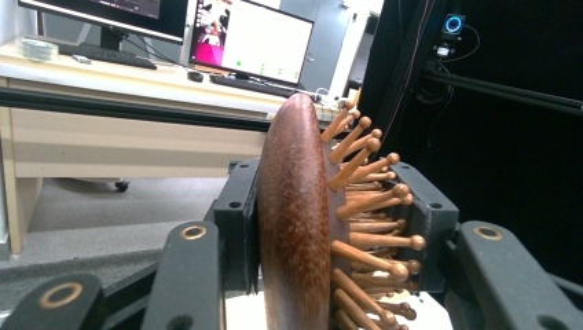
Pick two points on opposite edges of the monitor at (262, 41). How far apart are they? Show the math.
Real size ≈ 60.3 cm
Edge pixels: (194, 28), (306, 50)
Size in the image = sqrt((306 - 194)^2 + (50 - 28)^2) = 114 px
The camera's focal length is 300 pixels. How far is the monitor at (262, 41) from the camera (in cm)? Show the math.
Depth = focal length * real size / size in the image = 300 * 60.3 / 114 = 158.7 cm
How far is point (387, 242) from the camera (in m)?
0.086
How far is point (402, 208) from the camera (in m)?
0.091
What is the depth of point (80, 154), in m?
1.119
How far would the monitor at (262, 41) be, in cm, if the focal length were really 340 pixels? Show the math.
Depth = focal length * real size / size in the image = 340 * 60.3 / 114 = 179.8 cm
